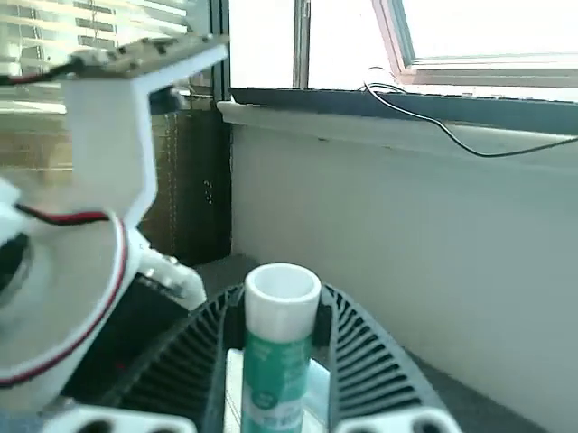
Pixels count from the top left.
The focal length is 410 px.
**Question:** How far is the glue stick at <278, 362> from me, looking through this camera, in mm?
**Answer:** It's about 113mm away.

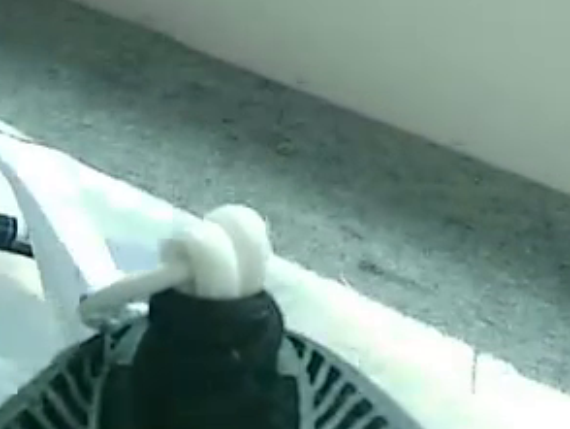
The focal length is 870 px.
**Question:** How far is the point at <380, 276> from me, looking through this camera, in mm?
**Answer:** It's about 395mm away.

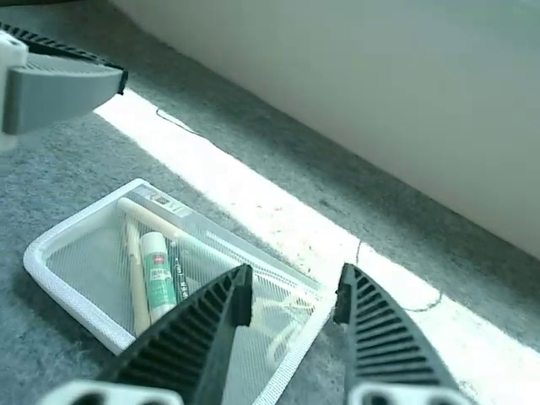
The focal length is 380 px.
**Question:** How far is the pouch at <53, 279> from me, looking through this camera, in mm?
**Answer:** It's about 271mm away.

